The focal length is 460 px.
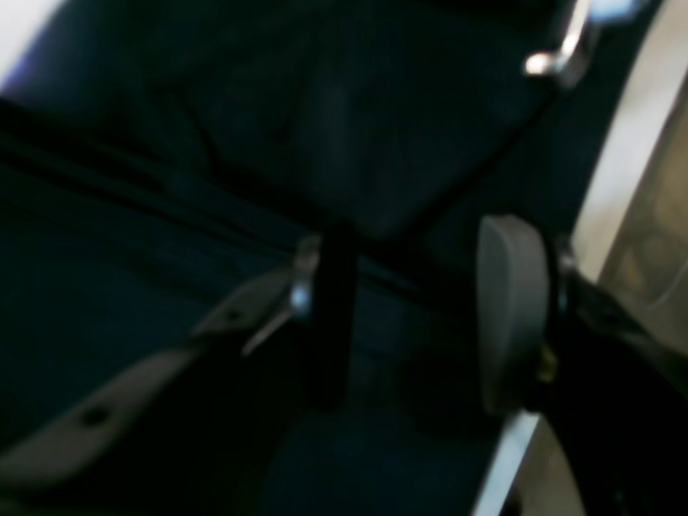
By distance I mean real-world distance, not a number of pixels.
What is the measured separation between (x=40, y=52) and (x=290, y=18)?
0.088 metres

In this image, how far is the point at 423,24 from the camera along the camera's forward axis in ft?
0.636

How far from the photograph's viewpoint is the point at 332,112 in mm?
187

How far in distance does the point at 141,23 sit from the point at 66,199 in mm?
70

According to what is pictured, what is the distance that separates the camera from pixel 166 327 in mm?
174

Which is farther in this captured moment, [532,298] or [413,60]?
[413,60]

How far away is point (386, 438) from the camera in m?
0.169

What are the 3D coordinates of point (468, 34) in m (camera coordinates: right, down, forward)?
(0.054, -0.097, 0.195)

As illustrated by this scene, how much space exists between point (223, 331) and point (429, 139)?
13.3 cm

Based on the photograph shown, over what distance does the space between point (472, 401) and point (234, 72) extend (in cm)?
15.6

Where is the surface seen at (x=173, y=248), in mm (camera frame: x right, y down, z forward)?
(-59, -3, 177)

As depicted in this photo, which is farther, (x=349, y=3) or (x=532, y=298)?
(x=349, y=3)

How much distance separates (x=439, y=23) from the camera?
0.195 m

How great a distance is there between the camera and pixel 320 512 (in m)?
0.165

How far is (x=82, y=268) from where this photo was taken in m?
0.175

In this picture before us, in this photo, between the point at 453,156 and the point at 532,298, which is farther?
the point at 453,156

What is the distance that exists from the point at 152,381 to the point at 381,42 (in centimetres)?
16.7

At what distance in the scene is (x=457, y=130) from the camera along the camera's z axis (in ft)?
0.620

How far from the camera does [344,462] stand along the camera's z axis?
168 mm

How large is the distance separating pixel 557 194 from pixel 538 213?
0.54 inches

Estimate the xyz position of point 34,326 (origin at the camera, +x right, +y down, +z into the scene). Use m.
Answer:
(-0.102, 0.023, 0.172)
